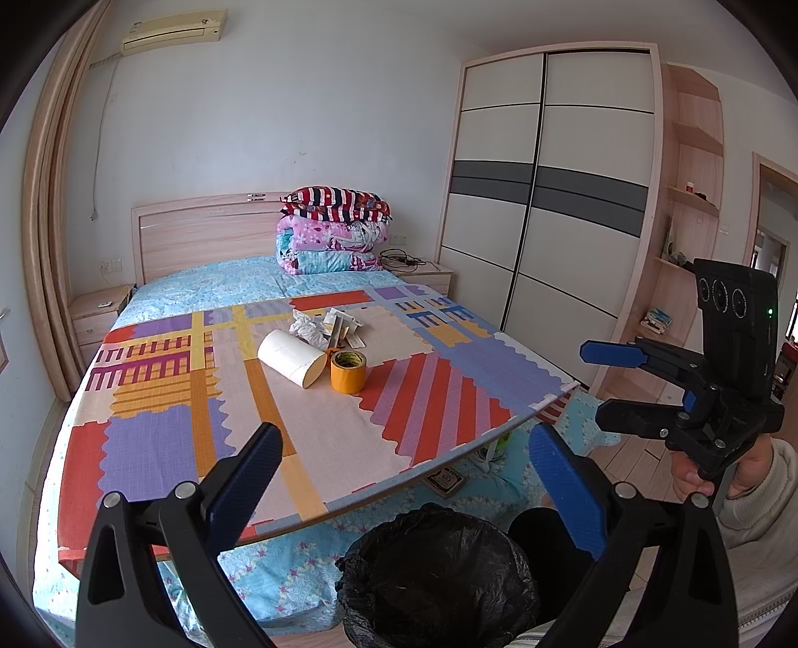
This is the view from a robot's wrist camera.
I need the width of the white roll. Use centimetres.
5.5 centimeters
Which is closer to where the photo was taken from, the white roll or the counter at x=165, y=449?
the counter
